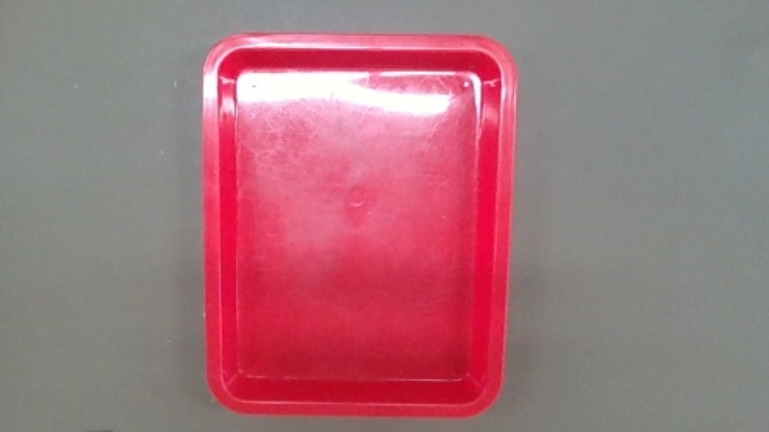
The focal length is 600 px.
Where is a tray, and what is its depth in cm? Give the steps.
Pixel: (359, 151)
Endpoints: (356, 415), (360, 36)
Size in pixels = √((360 - 356)² + (415 - 36)²) = 379 px
Real size ≈ 33.0 cm
Depth = focal length · real size / size in pixels = 600 · 33.0 / 379 = 52.2 cm
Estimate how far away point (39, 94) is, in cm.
54.0
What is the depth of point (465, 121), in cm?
53.3
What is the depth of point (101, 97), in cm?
53.9
